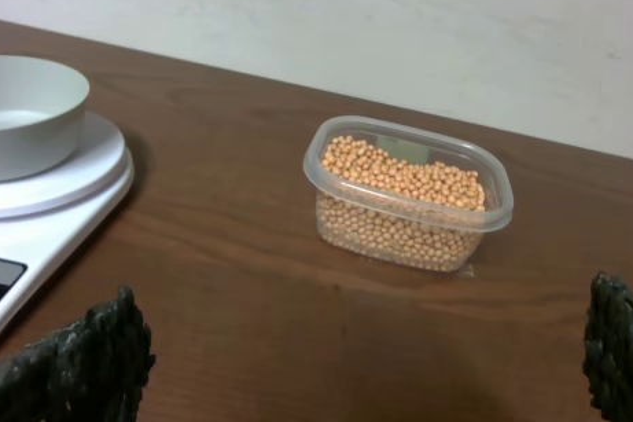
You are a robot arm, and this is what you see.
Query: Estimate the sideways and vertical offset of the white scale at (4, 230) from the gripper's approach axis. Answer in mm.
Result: 228 mm left, then 81 mm down
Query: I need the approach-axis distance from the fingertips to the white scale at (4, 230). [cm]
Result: 17.1 cm
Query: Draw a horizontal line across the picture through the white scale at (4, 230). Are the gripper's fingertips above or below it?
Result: below
